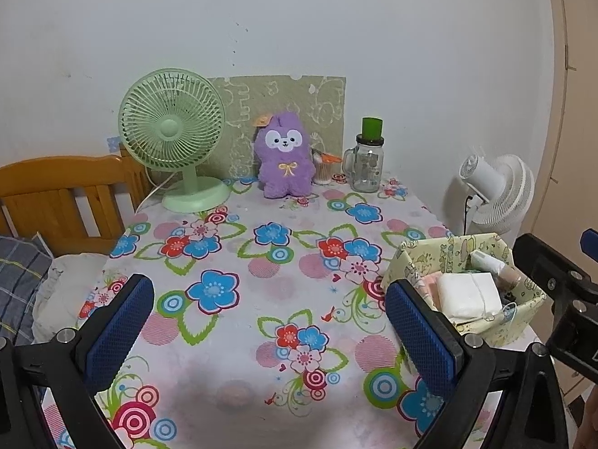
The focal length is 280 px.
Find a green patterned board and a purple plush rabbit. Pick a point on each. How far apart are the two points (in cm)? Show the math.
Green patterned board: at (314, 97), depth ≈ 72.5 cm
Purple plush rabbit: at (281, 143), depth ≈ 67.6 cm
Offset in the image plane ≈ 16.8 cm
Depth offset = 72.5 - 67.6 = 4.9 cm
Distance = sqrt(offset in the image plane^2 + depth offset^2) = sqrt(16.8^2 + 4.9^2) = 17.5 cm
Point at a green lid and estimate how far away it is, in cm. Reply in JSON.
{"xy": [372, 126], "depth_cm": 63.5}
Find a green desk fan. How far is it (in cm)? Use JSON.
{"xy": [173, 112], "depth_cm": 49.0}
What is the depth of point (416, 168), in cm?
84.0
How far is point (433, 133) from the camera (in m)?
0.790
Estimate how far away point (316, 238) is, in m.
0.535
